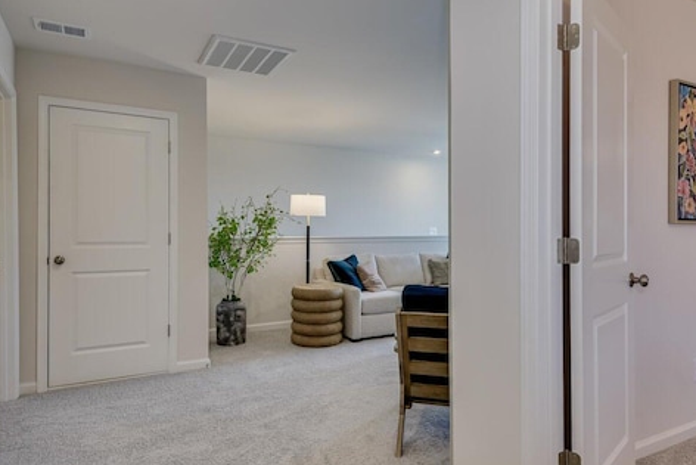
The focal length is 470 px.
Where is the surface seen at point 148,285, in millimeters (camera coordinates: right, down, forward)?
(-1504, 398, 3522)

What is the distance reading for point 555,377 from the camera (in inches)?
59.2

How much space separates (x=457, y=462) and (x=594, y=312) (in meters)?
0.77

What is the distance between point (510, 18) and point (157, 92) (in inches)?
111

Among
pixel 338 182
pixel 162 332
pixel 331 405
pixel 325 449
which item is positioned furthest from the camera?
pixel 338 182

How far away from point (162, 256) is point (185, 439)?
1.53 meters

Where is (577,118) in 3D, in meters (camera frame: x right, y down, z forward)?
(0.74, -0.37, 1.53)

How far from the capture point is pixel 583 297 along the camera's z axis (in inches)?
60.2

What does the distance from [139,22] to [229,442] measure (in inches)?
94.1

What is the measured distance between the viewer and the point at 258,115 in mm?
4641

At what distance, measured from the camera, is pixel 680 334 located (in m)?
2.40

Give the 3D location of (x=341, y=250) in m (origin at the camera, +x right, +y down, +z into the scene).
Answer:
(-0.09, 0.22, 5.87)

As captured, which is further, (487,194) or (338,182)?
(338,182)

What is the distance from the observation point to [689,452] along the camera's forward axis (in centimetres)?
230

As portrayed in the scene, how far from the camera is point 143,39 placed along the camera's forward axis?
2933 millimetres

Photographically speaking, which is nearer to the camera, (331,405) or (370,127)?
(331,405)

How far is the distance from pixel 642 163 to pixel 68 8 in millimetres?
3051

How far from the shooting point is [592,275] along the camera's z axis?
1.58 metres

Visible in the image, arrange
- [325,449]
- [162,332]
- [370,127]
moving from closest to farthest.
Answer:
[325,449], [162,332], [370,127]

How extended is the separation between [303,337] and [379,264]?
1.54 metres

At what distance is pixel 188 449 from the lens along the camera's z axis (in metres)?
2.35

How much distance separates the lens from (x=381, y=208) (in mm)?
6632
